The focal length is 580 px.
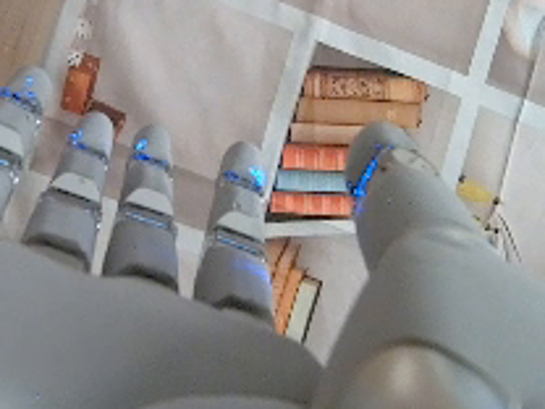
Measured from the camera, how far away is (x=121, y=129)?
1.554ft

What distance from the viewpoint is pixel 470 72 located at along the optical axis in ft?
1.764

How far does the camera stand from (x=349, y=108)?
51.7 cm

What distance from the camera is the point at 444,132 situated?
1.766 feet

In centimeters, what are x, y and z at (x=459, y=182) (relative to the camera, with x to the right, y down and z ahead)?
(15.9, -2.1, 54.6)

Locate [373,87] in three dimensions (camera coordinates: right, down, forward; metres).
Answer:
(0.084, -0.096, 0.520)

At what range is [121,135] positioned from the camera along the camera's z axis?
1.563 ft

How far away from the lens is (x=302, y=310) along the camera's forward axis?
527 mm

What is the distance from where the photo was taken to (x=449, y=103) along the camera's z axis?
0.537 metres

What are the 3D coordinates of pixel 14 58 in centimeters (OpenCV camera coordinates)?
(-17.9, -9.3, 37.2)

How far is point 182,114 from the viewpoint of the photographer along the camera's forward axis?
1.592 ft

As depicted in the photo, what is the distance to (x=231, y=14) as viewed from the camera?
48.6cm
